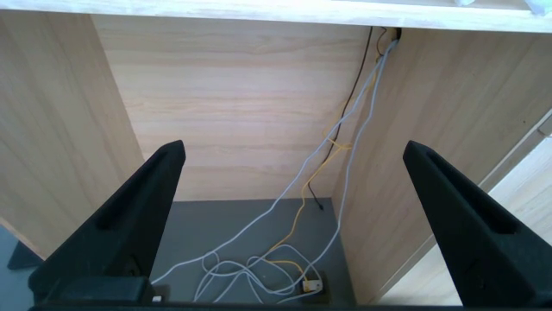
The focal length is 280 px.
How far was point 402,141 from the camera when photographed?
0.735 meters

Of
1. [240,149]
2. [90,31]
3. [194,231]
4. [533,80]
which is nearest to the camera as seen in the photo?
[533,80]

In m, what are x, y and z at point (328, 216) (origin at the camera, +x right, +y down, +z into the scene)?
(0.206, 0.225, 1.220)

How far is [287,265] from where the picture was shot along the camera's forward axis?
109.0 centimetres

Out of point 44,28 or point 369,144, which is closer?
point 44,28

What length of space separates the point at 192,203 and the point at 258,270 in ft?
1.293

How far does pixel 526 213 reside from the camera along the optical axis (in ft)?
1.679

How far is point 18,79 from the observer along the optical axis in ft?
1.579

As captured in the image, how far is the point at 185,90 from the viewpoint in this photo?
85.2cm

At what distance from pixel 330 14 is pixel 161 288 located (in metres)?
1.079

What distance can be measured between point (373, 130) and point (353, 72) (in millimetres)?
181

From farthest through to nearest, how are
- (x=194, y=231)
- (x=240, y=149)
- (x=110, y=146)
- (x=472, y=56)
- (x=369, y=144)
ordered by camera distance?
(x=194, y=231) > (x=240, y=149) > (x=369, y=144) > (x=110, y=146) > (x=472, y=56)

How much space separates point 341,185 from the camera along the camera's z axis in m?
1.157

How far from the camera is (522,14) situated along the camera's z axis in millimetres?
231

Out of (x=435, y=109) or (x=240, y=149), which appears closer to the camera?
(x=435, y=109)

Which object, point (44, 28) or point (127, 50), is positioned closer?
point (44, 28)

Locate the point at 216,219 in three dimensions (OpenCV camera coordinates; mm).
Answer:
(-255, 233, 1185)

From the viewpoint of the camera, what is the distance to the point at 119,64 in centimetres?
77.9

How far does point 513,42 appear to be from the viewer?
443 millimetres

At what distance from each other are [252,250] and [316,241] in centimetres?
25.2

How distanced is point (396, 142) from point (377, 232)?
0.284 m

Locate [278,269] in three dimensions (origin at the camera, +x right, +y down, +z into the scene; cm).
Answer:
(-0.2, 39.4, 107.9)

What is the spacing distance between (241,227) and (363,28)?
2.693 ft
